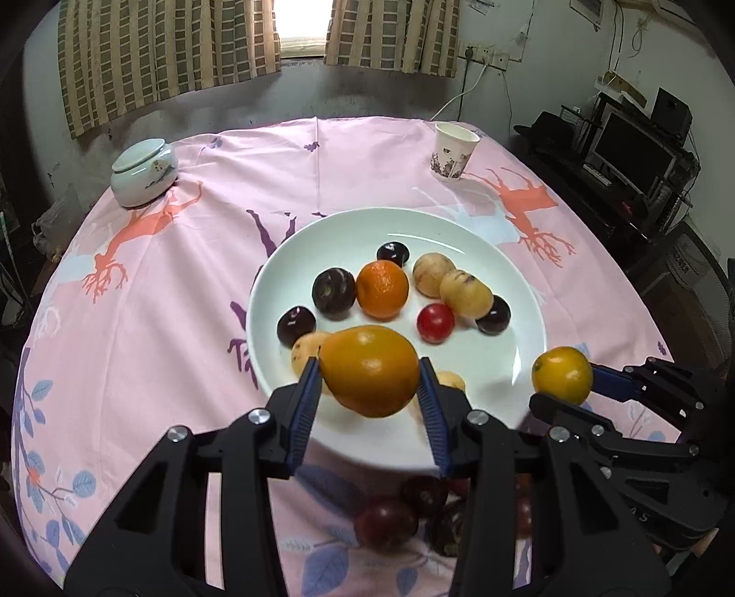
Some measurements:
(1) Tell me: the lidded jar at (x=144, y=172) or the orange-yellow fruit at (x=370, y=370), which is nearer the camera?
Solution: the orange-yellow fruit
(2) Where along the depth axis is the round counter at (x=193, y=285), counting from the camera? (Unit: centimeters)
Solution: roughly 25.2 cm
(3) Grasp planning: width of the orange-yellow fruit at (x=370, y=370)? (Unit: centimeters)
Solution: roughly 3.8 cm
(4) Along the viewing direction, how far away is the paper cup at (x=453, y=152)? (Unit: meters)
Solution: roughly 0.372 m
